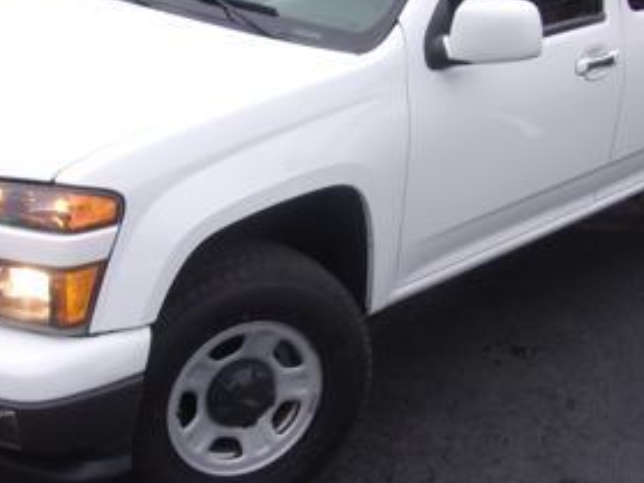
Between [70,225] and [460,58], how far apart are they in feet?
4.19

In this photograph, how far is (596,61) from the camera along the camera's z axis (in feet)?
13.0

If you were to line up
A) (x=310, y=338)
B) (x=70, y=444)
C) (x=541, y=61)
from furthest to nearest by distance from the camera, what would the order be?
(x=541, y=61)
(x=310, y=338)
(x=70, y=444)

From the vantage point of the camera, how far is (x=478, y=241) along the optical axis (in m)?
3.81

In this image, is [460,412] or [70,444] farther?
[460,412]

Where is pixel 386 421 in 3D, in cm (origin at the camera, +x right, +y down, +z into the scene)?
(21, 59, 383)

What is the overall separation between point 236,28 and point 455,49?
25.6 inches

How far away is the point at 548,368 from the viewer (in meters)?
4.25

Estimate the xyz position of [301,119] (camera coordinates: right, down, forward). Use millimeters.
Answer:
(-54, -321, 3003)

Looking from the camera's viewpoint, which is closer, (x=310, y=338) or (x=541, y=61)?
(x=310, y=338)

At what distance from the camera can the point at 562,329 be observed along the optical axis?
4.57 meters

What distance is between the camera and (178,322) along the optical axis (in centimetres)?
283

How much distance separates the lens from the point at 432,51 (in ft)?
11.0

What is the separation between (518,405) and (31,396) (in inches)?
76.6

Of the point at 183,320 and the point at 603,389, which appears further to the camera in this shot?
the point at 603,389

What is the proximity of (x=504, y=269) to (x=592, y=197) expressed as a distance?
34.0 inches

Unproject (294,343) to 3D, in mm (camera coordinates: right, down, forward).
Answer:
(-76, 277, 3165)

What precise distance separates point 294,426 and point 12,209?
110cm

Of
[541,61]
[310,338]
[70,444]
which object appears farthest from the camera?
[541,61]

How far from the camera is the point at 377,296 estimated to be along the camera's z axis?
3451 millimetres

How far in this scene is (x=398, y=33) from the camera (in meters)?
3.28

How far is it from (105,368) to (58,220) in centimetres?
36

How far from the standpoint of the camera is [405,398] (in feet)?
13.1
